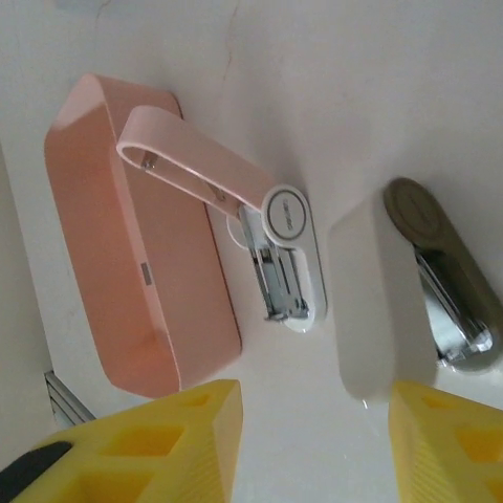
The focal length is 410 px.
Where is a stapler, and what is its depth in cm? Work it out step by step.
Pixel: (268, 210)
Edge pixels: (151, 106), (326, 303)
Span in pixels = sqrt((326 - 151)**2 + (303 - 106)**2) = 264 px
Actual span ~ 10.4 cm
Depth = focal length * actual span / span in pixels = 410 * 10.4 / 264 = 16.2 cm
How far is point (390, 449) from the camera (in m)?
0.175
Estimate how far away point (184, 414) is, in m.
0.073
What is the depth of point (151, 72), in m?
0.249
